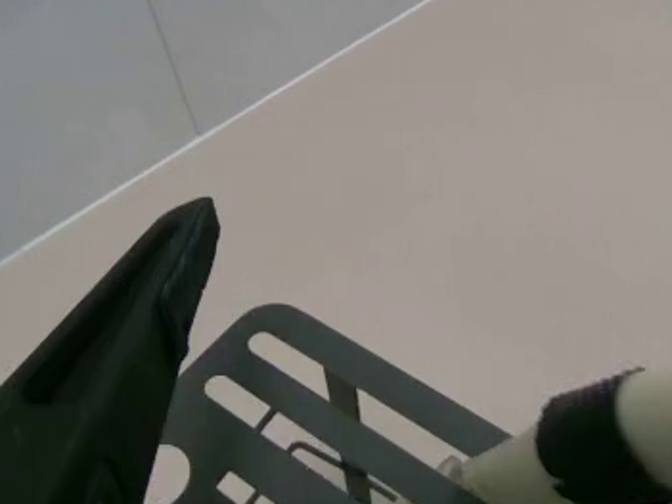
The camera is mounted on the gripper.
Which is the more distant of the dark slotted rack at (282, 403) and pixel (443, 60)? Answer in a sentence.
It's pixel (443, 60).
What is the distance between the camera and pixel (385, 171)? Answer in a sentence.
The depth is 24.5 in.
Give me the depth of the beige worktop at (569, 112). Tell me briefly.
Maybe 26.1 in.
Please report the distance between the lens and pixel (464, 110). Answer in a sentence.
That's 27.1 in.
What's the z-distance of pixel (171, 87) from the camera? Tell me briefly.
Depth: 25.4 in.
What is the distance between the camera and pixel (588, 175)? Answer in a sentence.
It's about 22.6 in away.
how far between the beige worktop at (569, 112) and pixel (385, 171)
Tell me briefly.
About 8.8 in apart.
